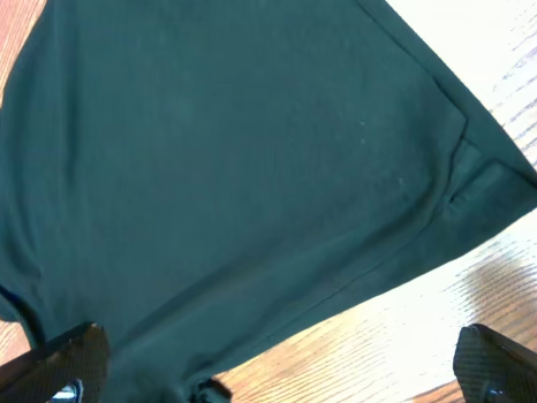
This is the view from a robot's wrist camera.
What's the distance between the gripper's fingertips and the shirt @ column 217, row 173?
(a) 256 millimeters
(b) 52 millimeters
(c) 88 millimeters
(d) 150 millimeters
(a) 256 millimeters
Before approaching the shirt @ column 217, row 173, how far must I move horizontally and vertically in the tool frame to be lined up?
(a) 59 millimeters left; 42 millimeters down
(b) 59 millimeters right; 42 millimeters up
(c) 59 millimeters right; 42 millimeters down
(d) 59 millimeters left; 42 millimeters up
(a) 59 millimeters left; 42 millimeters down
